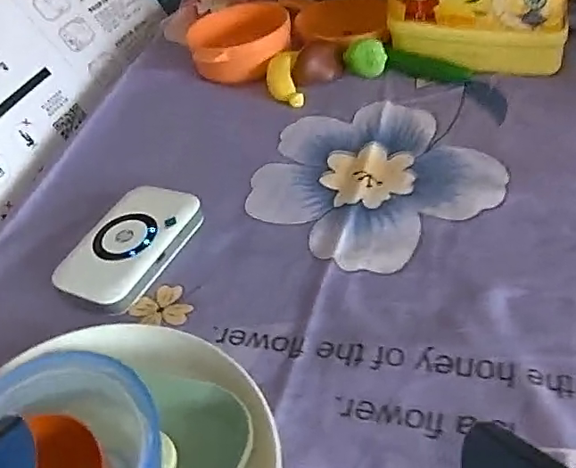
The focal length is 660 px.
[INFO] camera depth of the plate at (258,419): 29.6 centimetres
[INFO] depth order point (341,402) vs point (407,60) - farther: point (407,60)
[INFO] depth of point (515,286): 35.5 centimetres
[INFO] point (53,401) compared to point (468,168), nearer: point (53,401)
